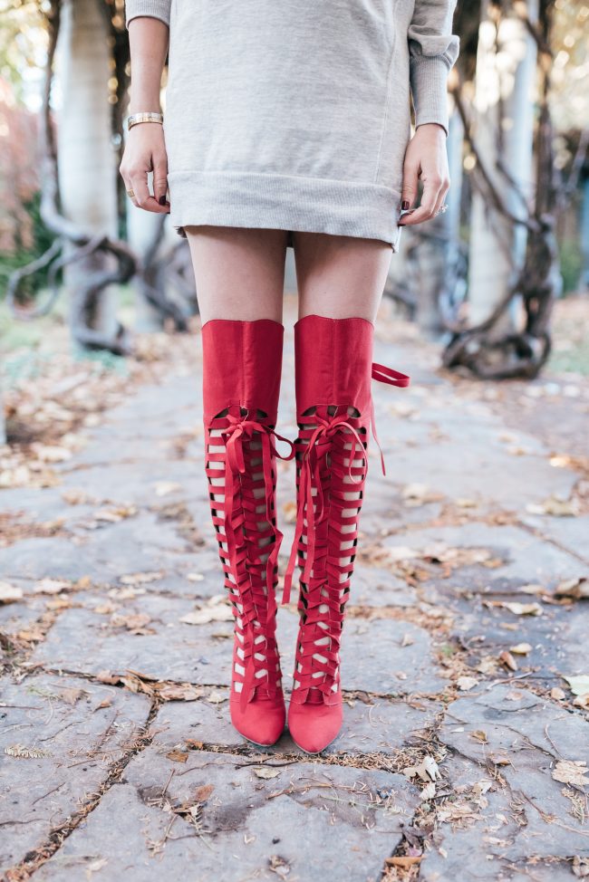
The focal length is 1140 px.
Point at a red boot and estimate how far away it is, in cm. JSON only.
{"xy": [329, 507], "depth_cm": 175.7}
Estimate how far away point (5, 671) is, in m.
1.94
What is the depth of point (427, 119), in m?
1.69
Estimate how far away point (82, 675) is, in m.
1.94
